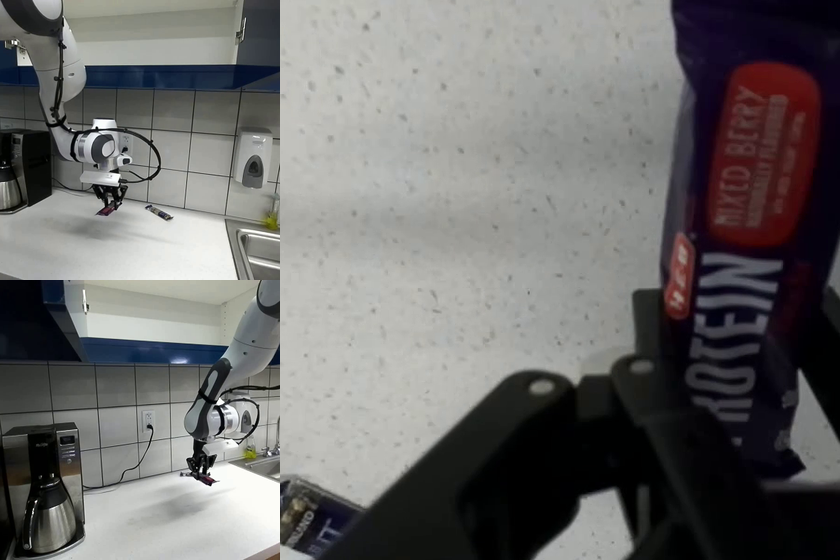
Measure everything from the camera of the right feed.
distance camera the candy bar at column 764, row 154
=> 4.6 inches
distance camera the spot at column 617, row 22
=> 9.4 inches
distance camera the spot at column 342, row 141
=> 10.7 inches
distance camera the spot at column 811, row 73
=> 4.3 inches
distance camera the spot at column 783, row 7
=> 4.1 inches
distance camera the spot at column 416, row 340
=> 12.6 inches
